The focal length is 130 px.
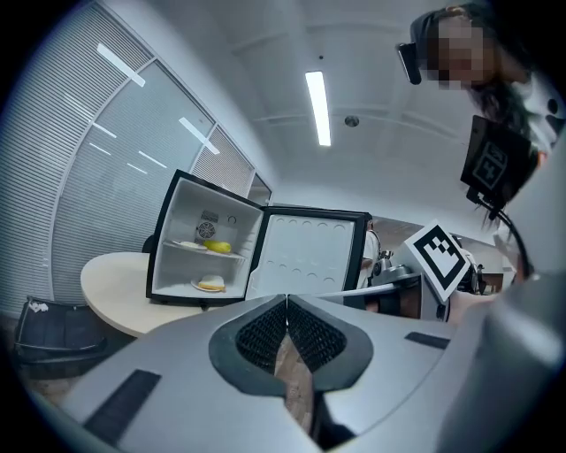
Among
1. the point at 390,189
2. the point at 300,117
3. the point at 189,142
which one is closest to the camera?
the point at 189,142

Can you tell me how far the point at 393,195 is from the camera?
2.37m

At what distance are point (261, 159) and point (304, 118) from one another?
3.912 feet

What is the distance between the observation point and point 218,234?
0.67 meters

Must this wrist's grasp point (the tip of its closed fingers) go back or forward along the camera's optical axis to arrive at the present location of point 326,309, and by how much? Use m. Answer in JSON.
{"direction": "back", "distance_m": 0.033}

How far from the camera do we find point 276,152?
9.740 feet

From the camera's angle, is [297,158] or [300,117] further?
[297,158]

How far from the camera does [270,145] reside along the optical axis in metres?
2.69

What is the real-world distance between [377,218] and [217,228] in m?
3.03

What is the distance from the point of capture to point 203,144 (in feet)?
4.43

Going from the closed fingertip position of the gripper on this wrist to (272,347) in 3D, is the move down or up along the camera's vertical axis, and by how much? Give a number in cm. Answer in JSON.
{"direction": "down", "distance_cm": 3.7}

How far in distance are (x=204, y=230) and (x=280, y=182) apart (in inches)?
117.32

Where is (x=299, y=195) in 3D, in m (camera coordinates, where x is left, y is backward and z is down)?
(-0.381, -3.106, -0.735)

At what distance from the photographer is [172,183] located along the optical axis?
1.190ft

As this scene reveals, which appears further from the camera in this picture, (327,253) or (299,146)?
(299,146)

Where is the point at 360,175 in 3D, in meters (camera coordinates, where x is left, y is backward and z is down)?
(-1.746, -2.674, -1.163)

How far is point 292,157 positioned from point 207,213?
3.35 meters

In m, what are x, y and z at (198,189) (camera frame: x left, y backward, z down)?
(0.333, -0.464, -0.146)

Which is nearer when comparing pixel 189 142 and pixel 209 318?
pixel 209 318

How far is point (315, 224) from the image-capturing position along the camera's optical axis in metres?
0.47

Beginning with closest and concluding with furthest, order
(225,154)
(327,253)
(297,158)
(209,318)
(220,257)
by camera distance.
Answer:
1. (209,318)
2. (327,253)
3. (220,257)
4. (225,154)
5. (297,158)

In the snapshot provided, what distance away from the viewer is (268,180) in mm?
2909

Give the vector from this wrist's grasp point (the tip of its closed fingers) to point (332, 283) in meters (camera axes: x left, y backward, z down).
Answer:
(-0.150, -0.282, 0.128)

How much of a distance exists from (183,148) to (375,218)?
347.1 centimetres

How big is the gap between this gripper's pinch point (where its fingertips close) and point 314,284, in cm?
35.2

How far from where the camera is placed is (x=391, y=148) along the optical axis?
2.20 m

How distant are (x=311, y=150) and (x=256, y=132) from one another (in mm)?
1445
